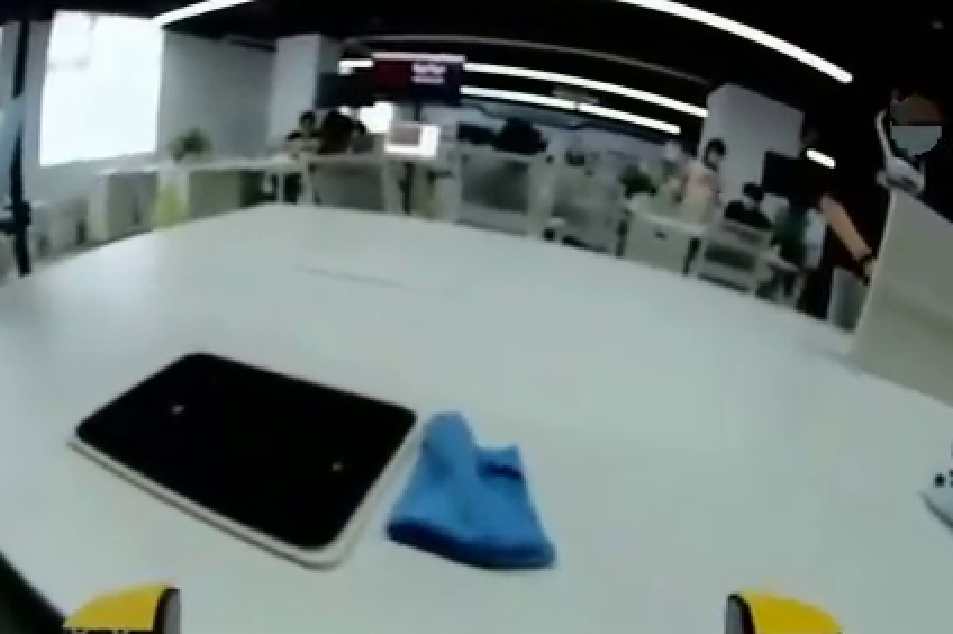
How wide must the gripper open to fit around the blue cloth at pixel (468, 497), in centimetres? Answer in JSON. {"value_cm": 8.2}
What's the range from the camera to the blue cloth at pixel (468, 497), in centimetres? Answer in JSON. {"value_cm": 26.3}
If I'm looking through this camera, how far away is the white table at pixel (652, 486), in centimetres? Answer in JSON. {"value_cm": 31.8}
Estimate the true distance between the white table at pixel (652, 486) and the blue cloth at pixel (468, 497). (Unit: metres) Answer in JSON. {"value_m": 0.152}
